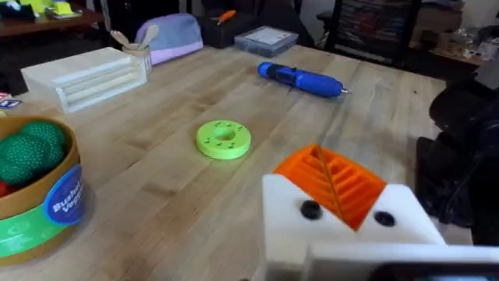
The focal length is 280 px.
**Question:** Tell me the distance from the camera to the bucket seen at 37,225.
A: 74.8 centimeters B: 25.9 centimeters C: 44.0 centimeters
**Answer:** B

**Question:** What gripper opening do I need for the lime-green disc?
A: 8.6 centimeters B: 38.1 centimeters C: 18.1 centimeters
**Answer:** A

